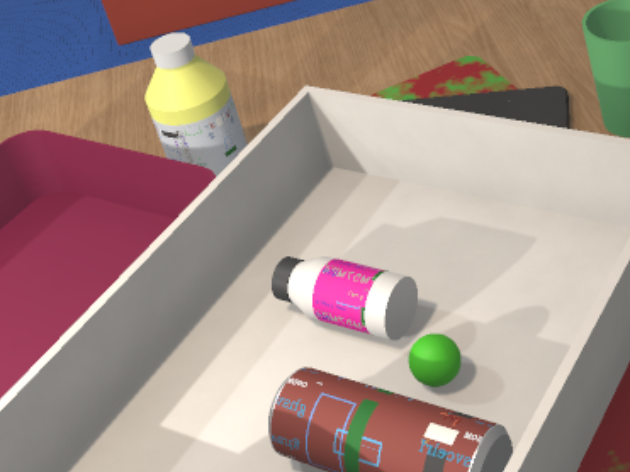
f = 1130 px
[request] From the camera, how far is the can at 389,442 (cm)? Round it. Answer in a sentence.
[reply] The depth is 61 cm.
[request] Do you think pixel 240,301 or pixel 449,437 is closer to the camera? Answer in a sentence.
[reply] It looks like pixel 449,437 is nearer.
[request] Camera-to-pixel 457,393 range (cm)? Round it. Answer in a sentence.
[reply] That's 69 cm.
